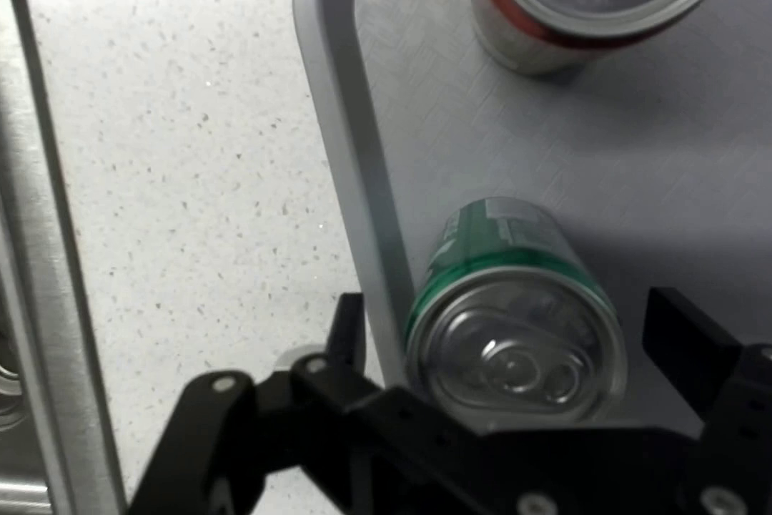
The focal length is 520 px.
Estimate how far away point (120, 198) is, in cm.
24.9
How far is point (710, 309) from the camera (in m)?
0.229
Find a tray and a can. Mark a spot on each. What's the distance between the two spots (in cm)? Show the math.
Tray: at (680, 147), depth ≈ 21.3 cm
Can: at (515, 342), depth ≈ 13.1 cm
Difference in the image plane ≈ 10.7 cm
Depth difference = 21.3 − 13.1 = 8.2 cm
Distance = √(difference in the image plane² + depth difference²) = √(10.7² + 8.2²) = 13.5 cm
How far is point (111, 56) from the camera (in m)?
0.230
